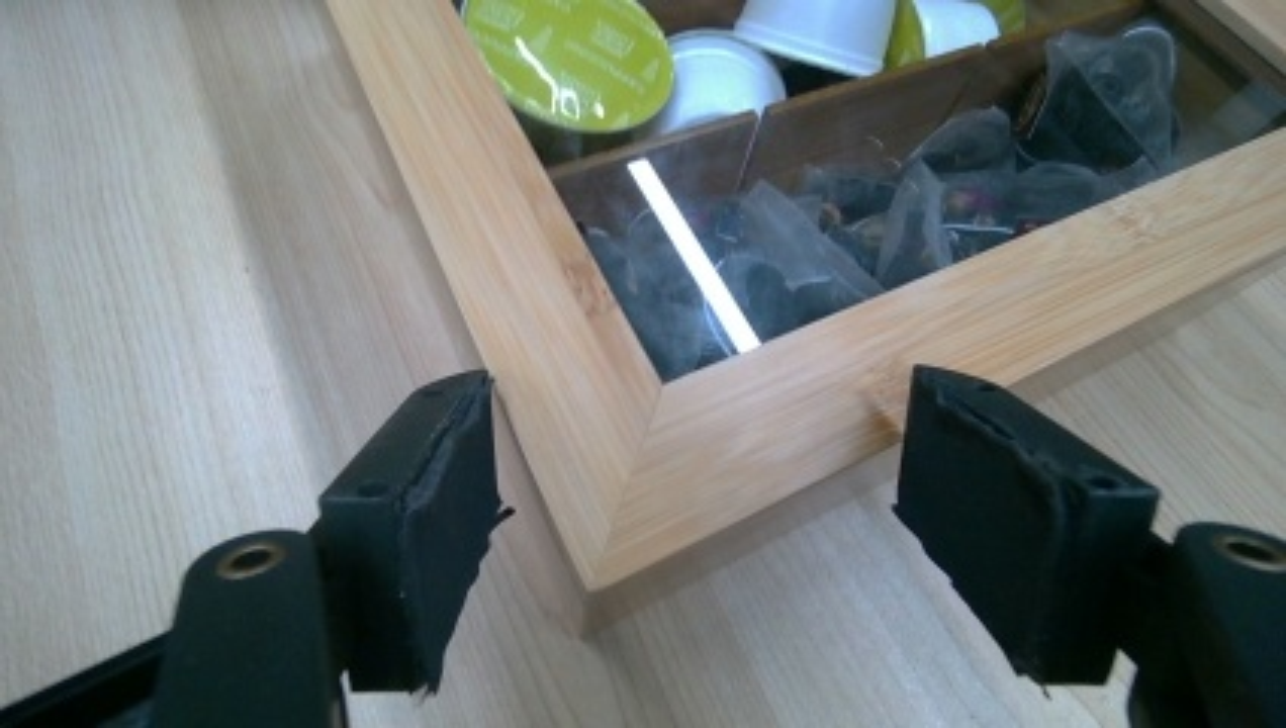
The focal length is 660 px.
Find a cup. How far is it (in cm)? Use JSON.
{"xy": [829, 34], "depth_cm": 18.1}
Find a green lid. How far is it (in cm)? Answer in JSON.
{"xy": [577, 59], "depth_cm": 15.8}
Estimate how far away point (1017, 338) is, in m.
0.112
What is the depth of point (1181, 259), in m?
0.128
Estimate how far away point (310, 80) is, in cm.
23.8
